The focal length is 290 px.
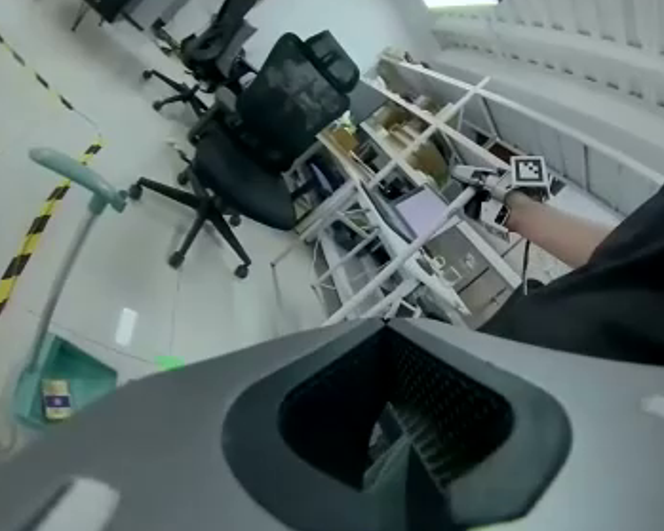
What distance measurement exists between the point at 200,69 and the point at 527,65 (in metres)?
3.31

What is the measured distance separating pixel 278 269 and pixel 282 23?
111.01 inches

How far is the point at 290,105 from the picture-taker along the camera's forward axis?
1300mm

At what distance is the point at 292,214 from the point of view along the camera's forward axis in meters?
1.29

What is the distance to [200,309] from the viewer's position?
47.91 inches

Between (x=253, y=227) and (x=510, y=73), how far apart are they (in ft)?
10.29

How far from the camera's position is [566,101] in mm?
1785

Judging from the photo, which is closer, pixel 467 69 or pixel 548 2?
pixel 548 2

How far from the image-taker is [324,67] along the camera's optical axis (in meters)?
1.24

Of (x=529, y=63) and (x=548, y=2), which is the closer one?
(x=548, y=2)

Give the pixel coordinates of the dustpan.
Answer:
(52,381)

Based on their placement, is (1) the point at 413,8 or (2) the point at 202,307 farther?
(1) the point at 413,8

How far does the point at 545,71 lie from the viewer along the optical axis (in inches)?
79.59

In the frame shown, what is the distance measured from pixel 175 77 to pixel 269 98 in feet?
6.08

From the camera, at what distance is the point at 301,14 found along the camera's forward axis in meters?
2.50

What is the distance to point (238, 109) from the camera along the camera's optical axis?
1.24 meters

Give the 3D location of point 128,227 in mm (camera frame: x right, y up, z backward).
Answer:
(-855, 114, -1110)

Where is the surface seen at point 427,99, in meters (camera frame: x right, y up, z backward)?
(1.030, 1.797, -2.664)
